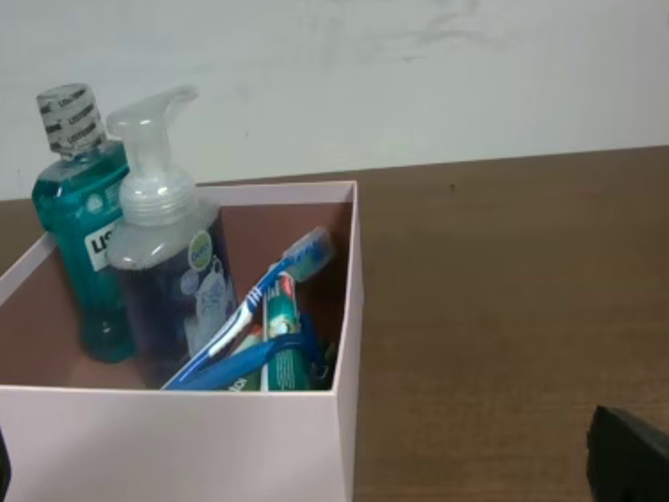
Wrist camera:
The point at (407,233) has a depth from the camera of 50 cm.
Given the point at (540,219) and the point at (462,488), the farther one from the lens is the point at (540,219).
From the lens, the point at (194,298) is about 33 cm away.
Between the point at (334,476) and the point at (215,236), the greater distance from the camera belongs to the point at (215,236).
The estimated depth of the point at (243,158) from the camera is 63 cm.
